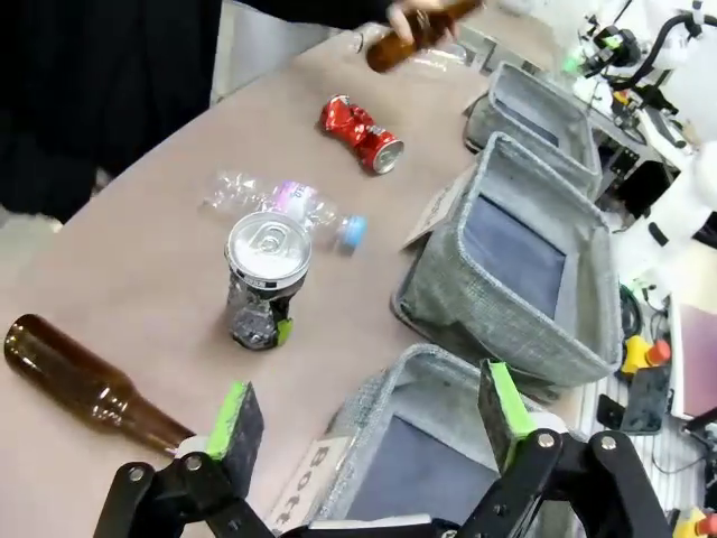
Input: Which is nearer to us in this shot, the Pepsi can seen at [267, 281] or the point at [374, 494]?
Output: Closer: the Pepsi can seen at [267, 281]
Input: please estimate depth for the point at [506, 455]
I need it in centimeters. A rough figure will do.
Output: That's 10 cm.
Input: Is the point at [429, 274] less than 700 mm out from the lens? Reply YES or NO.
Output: YES
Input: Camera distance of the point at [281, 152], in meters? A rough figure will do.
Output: Estimated at 0.50 m.
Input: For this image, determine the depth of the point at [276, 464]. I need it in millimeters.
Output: About 299 mm from the camera.
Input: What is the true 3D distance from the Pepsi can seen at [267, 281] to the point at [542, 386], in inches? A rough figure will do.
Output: About 12 in.
